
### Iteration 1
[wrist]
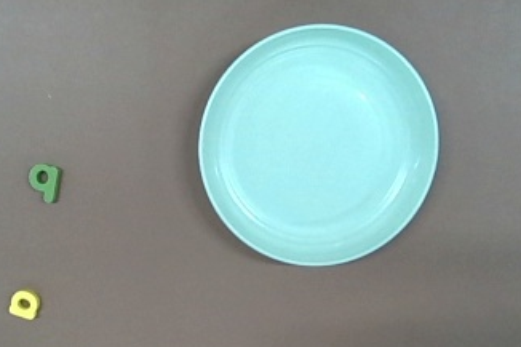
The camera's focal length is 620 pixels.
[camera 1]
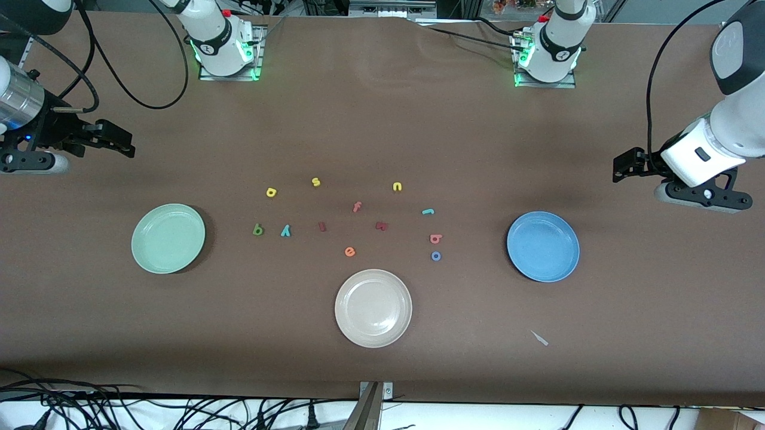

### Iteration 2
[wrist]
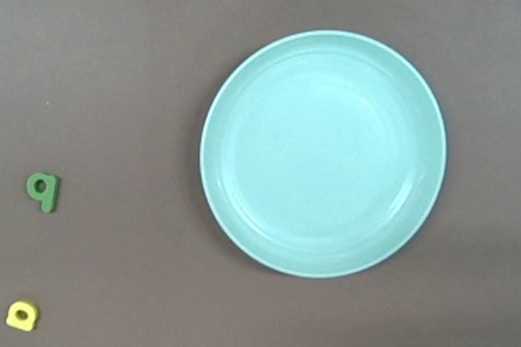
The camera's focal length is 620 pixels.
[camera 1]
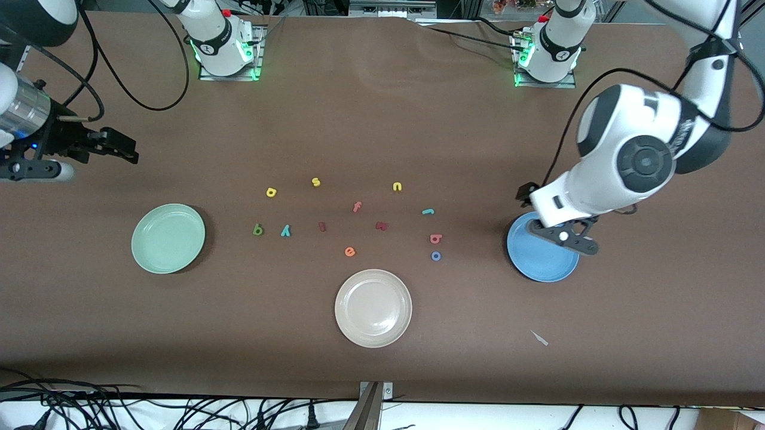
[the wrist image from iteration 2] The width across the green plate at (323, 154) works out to 0.198 metres.
